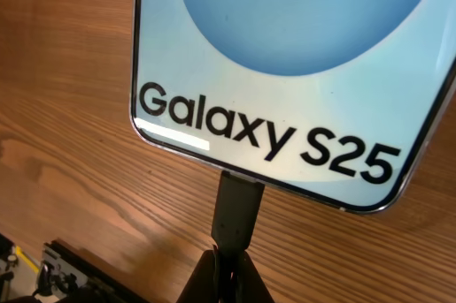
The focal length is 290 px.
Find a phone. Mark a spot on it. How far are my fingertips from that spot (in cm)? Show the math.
Where the fingertips would meet: at (225, 263), depth ≈ 9.5 cm
Phone: at (293, 91), depth ≈ 5.8 cm
Ahead = object depth - fingertip depth = 5.8 - 9.5 = -3.7 cm
Right of the fingertips ≈ 1.4 cm
Down from the fingertips ≈ -4.8 cm
Total distance = √(ahead² + right² + down²) = √((-3.7)² + 1.4² + (-4.8)²) = 6.2 cm
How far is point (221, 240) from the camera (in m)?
0.087
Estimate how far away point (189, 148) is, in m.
0.072
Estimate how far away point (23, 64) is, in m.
0.510
